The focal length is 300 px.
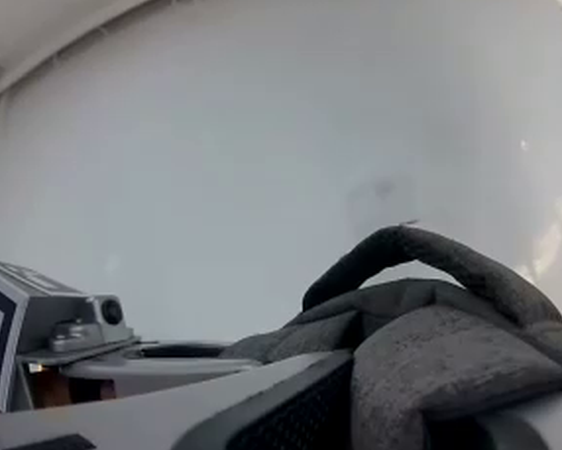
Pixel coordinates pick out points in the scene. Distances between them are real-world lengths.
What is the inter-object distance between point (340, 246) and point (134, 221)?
102.8 cm

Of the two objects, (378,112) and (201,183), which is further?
(201,183)

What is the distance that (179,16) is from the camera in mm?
1513

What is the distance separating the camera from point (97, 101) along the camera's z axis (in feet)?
5.477

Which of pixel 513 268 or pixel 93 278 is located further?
pixel 93 278

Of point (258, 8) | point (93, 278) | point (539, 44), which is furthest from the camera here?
point (93, 278)

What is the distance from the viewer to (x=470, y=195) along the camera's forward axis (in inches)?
39.08

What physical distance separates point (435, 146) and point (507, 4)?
89.9 cm

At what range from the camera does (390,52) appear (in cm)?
111.9

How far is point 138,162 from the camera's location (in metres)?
1.506

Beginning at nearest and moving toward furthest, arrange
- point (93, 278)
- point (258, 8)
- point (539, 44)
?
point (539, 44), point (258, 8), point (93, 278)

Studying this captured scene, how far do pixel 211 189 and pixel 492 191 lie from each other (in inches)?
47.13

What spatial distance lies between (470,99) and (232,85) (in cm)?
108.5

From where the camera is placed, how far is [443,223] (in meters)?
1.025

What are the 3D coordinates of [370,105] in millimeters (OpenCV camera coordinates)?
(357, -504, 1137)

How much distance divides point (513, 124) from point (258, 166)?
111.5 centimetres

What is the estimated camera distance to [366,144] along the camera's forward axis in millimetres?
1134

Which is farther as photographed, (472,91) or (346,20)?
(346,20)

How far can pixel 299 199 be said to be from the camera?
47.74 inches

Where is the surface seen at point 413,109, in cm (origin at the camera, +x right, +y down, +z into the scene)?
(53.0, -48.3, 107.8)

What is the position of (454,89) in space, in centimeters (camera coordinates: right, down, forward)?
(70.9, -57.9, 102.3)

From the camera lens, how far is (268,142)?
4.171 feet

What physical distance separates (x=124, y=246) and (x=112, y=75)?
101.2 centimetres
